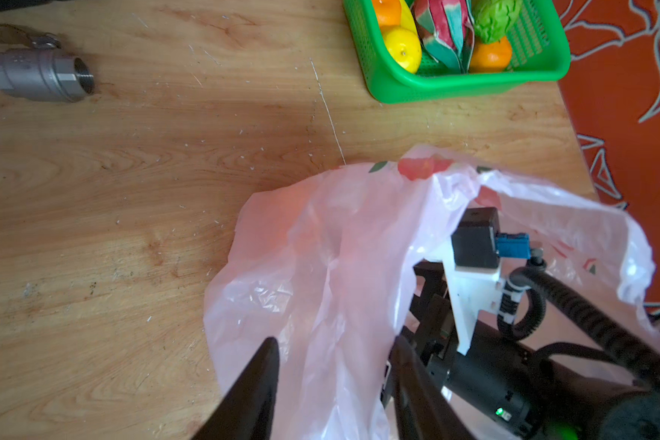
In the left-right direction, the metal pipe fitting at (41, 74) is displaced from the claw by 10.7in to the left.
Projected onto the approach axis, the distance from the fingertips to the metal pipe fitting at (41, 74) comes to 7.9in.
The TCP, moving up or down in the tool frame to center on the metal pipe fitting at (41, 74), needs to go 3.4in up.
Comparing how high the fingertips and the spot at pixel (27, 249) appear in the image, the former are lower.
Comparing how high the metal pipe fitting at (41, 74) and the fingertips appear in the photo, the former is higher.
